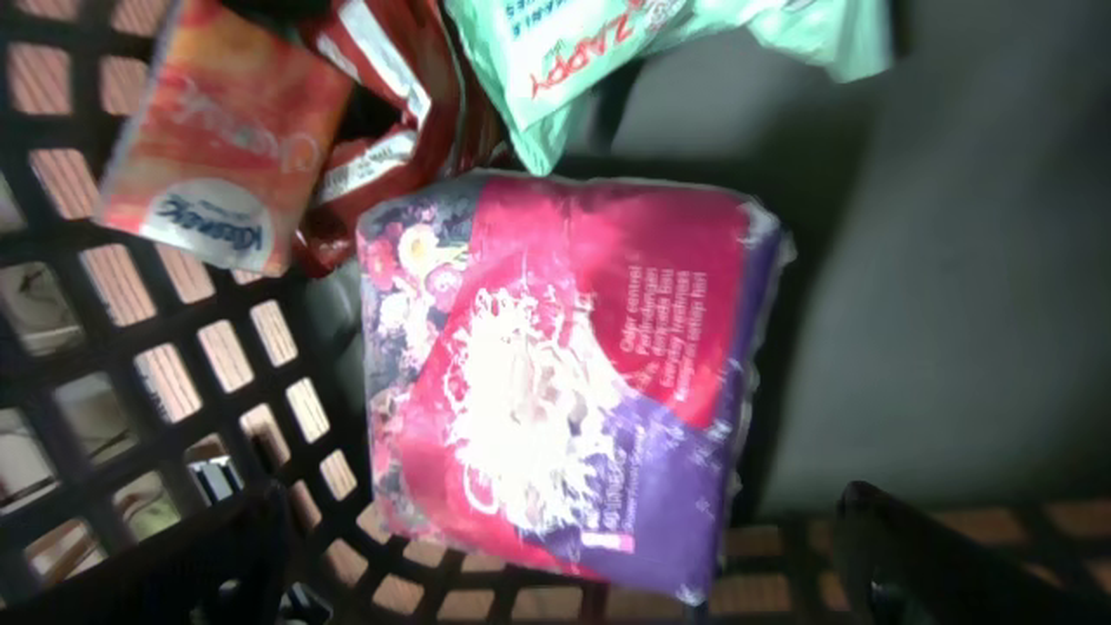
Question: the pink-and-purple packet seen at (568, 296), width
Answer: 11.8 centimetres

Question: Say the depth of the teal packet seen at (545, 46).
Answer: 15.2 centimetres

